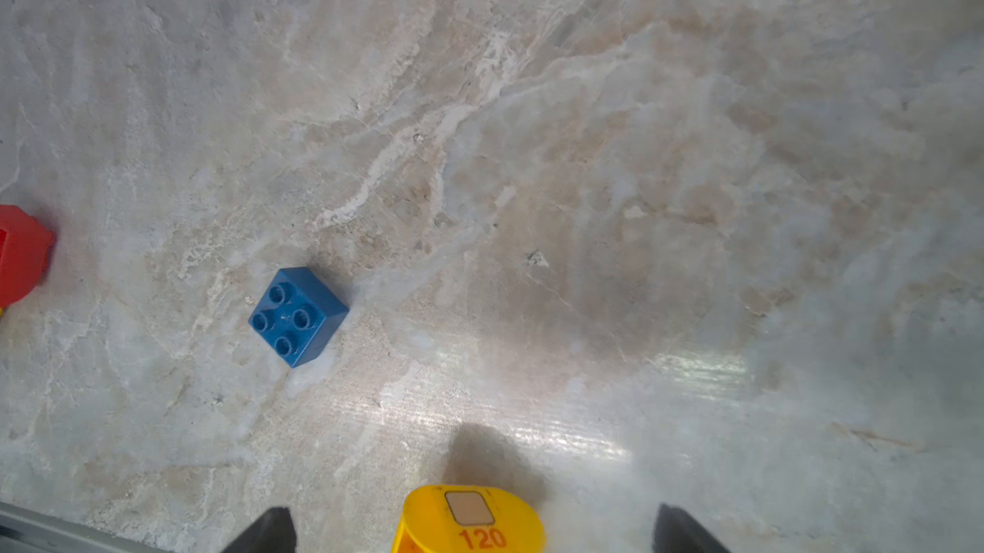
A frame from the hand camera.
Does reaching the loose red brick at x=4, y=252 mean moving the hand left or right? The answer is left.
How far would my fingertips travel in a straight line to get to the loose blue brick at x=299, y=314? roughly 0.129 meters
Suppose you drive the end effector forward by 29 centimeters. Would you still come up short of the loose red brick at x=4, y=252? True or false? false
